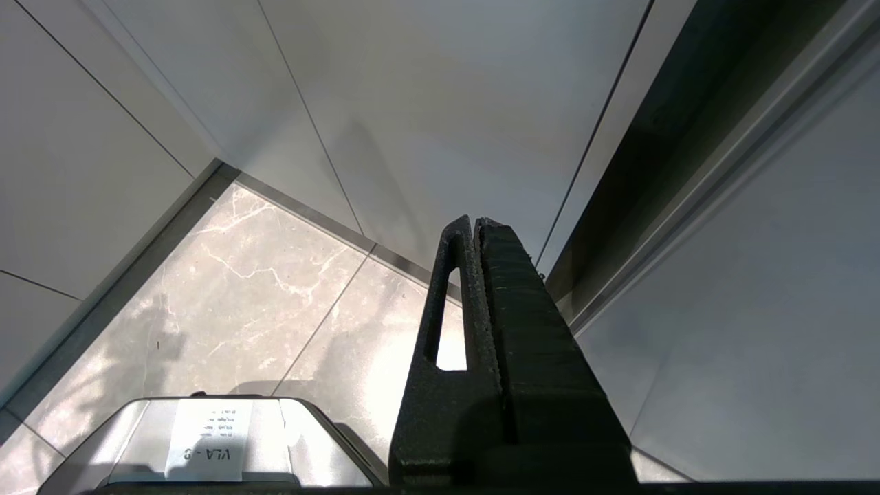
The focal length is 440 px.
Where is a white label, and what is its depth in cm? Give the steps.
Pixel: (212, 420)
Edge pixels: (172, 435), (245, 445)
Size in the image = √((245 - 172)² + (445 - 435)²) = 74 px
True size ≈ 10.1 cm
Depth = focal length · true size / size in the image = 440 · 10.1 / 74 = 60.1 cm
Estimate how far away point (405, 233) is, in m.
0.710
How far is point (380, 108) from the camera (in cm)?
44.5
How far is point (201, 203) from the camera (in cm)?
96.3
